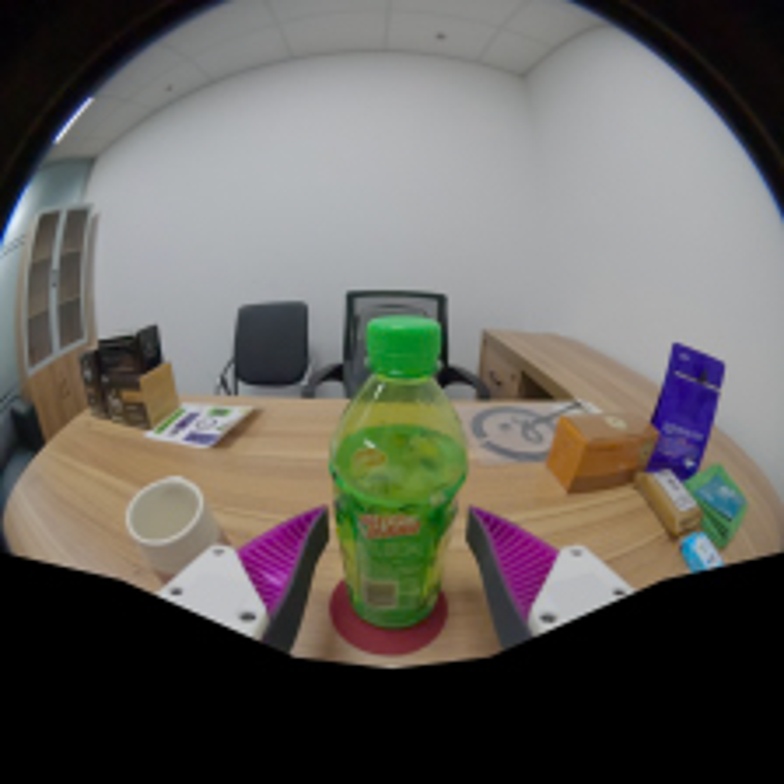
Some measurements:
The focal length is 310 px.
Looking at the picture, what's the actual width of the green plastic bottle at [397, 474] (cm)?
5.4 cm
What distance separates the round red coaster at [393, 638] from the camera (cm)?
16.1 cm
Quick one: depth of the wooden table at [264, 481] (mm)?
324 mm
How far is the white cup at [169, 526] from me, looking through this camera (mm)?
186 mm
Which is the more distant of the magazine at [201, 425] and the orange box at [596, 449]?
the magazine
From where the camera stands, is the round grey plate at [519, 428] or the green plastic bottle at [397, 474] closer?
the green plastic bottle
